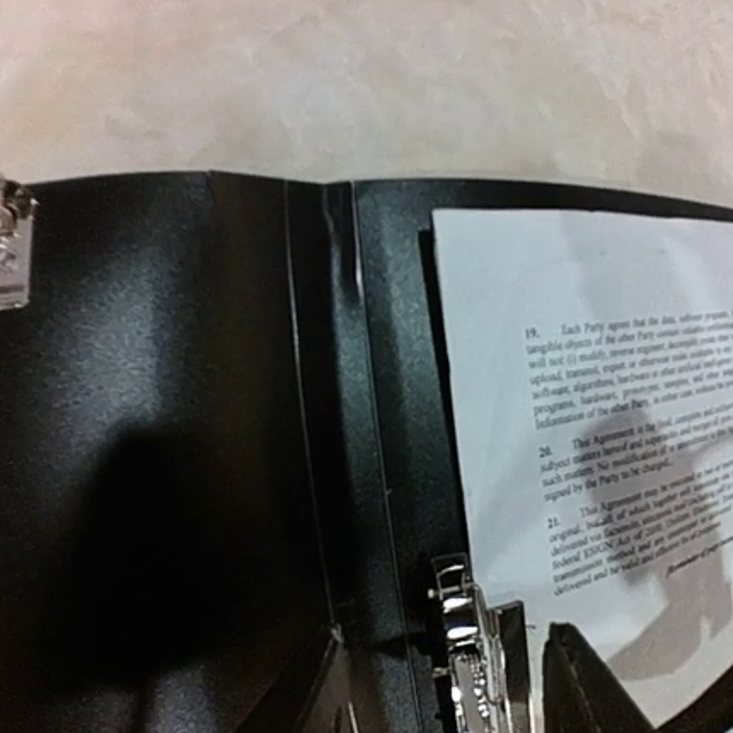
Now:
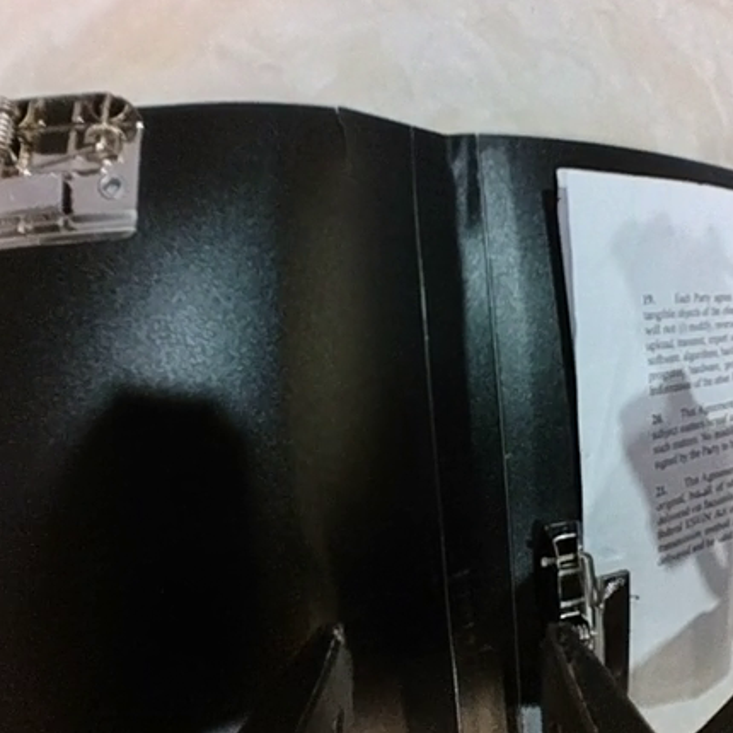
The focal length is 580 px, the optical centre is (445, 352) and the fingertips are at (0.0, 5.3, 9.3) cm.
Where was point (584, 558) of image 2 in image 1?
[474, 589]
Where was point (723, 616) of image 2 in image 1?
[636, 641]
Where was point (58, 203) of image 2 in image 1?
out of view
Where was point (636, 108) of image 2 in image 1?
[534, 135]
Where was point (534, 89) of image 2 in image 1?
[420, 128]
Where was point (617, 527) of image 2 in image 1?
[507, 560]
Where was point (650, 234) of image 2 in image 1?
[535, 267]
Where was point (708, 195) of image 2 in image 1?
[602, 221]
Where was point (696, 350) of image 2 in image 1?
[588, 380]
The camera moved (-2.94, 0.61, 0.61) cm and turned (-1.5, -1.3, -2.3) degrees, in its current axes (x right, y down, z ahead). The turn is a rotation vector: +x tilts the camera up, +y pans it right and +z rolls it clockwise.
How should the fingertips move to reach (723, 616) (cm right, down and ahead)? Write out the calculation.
Match in image 1: (636, 641)
Lens distortion: too large to triangulate
Depth by eye ≈ 17.5 cm
Right of the camera ≈ 9.8 cm
Down from the camera ≈ 9.3 cm
Offset = (right, down, depth) - fingertips = (9.8, 9.3, 17.5) - (0.0, 5.3, 9.3) = (9.8, 4.0, 8.2) cm
Between the fingers? no
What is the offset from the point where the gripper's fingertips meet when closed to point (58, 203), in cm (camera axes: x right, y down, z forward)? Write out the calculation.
Match in image 1: out of view, so can't triangulate
Depth by eye ≈ 9.8 cm
Right of the camera ≈ -7.9 cm
Down from the camera ≈ -3.0 cm
Offset = (right, down, depth) - fingertips = (-7.9, -3.0, 9.8) - (0.0, 5.3, 9.3) = (-7.9, -8.3, 0.5) cm
Between the fingers? no
